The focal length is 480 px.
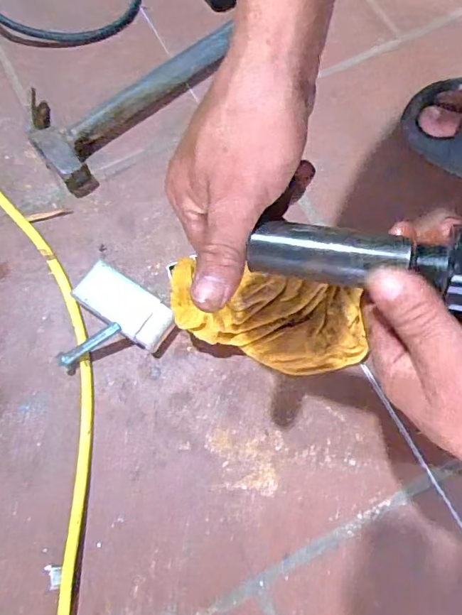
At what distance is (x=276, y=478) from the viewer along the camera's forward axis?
1.323 feet

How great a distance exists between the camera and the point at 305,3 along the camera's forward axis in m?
0.21

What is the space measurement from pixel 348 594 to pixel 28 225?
16.98 inches

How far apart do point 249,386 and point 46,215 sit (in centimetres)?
26.1

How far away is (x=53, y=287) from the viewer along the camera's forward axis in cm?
45.7

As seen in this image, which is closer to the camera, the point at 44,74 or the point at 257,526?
the point at 257,526

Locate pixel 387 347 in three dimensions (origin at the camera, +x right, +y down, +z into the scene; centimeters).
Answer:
(7.8, 2.0, 24.1)

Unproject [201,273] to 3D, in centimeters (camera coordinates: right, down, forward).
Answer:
(-1.5, -1.7, 24.7)

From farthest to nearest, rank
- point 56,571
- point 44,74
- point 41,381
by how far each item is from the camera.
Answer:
1. point 44,74
2. point 41,381
3. point 56,571

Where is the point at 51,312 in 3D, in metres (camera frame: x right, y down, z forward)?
(-0.169, 0.004, 0.449)

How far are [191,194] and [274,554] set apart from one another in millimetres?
298

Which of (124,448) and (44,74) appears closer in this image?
(124,448)

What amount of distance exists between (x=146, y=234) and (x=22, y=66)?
247 millimetres

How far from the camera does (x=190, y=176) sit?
24.6cm

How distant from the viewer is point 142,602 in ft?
1.24

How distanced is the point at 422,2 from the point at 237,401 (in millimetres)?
500

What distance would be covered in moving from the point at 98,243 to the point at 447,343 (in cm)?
35.2

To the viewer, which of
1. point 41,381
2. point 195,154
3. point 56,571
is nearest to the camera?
point 195,154

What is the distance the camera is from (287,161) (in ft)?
0.77

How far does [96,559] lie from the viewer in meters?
0.39

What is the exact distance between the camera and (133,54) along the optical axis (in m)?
0.54

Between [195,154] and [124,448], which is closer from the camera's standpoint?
[195,154]

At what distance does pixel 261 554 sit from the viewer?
1.269 ft
